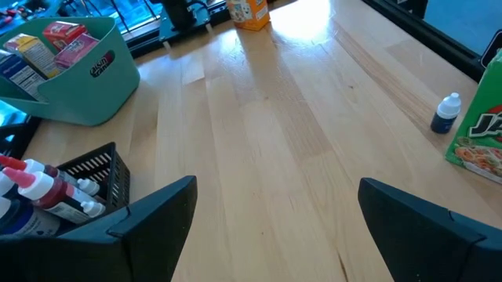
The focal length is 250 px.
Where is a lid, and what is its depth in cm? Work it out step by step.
Position in the image: (449, 108)
Edges: (449, 95), (449, 117)
Size in pixels = 117 - 95 = 22 px
True size ≈ 2.2 cm
Distance from the camera = focal length × true size / size in pixels = 250 × 2.2 / 22 = 25.0 cm
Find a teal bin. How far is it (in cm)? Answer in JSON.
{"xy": [88, 92], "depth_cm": 41.8}
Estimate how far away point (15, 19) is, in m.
1.571
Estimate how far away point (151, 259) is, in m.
0.071
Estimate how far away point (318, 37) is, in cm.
44.7
